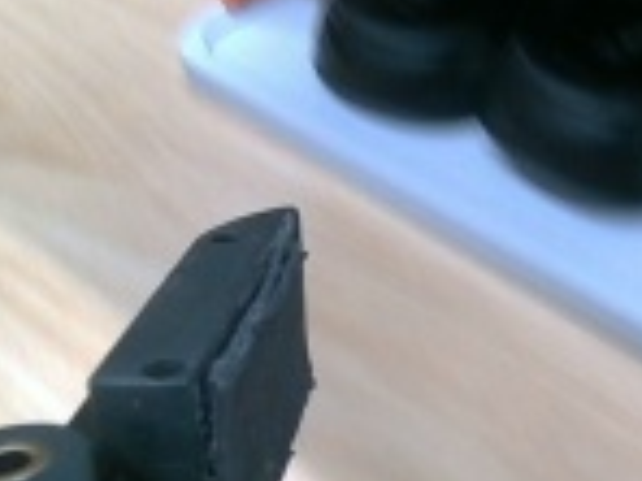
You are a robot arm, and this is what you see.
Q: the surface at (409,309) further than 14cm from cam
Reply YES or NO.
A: YES.
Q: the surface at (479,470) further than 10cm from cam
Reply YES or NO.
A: YES.
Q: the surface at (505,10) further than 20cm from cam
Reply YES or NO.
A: YES.
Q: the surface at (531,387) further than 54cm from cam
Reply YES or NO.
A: NO.
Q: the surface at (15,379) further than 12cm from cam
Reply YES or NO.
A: YES.
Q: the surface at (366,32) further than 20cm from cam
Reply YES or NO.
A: YES.
